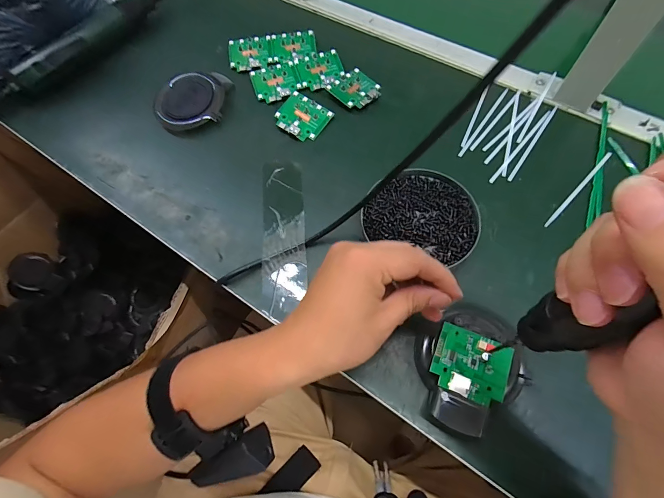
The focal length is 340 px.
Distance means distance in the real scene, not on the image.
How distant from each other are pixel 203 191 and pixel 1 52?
0.31 metres

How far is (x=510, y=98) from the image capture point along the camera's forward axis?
1.373ft

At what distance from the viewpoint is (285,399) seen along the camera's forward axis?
446 mm

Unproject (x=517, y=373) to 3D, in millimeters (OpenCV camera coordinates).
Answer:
(153, 103, 283)

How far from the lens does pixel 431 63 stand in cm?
44.3

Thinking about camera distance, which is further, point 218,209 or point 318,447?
point 318,447

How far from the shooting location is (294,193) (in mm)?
375

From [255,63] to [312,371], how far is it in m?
0.41

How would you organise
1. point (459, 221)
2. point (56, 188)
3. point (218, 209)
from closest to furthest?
point (459, 221) < point (218, 209) < point (56, 188)

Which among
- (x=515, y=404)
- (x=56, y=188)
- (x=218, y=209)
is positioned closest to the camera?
(x=515, y=404)

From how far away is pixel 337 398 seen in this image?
2.939 feet

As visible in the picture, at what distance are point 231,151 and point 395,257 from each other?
10.41 inches

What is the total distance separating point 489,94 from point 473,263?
0.759ft

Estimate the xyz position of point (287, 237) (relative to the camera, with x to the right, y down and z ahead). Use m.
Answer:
(-0.045, -0.011, 0.351)

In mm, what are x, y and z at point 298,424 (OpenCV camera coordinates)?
(-43, 228, 444)

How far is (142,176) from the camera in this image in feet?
1.30

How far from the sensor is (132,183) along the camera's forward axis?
0.39 meters

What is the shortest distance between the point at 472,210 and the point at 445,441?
208mm

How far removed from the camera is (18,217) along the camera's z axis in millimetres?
746

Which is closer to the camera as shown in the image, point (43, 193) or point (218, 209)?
point (218, 209)

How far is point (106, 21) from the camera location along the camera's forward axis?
1.546ft

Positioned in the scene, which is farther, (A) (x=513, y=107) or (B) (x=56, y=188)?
(B) (x=56, y=188)

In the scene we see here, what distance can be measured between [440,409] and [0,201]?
910mm
